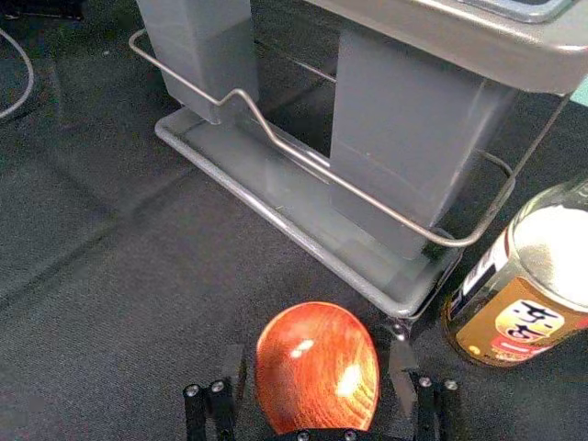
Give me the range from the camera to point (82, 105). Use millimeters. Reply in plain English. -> Point (82, 105) lies at roughly 320mm from the camera.
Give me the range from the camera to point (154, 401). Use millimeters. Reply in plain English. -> Point (154, 401) lies at roughly 190mm from the camera.
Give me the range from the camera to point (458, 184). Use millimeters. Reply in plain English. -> Point (458, 184) lies at roughly 142mm from the camera.
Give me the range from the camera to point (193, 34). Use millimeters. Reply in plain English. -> Point (193, 34) lies at roughly 194mm from the camera.
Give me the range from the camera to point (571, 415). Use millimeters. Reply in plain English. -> Point (571, 415) lies at roughly 183mm from the camera.
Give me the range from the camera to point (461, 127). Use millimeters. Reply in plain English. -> Point (461, 127) lies at roughly 116mm from the camera.
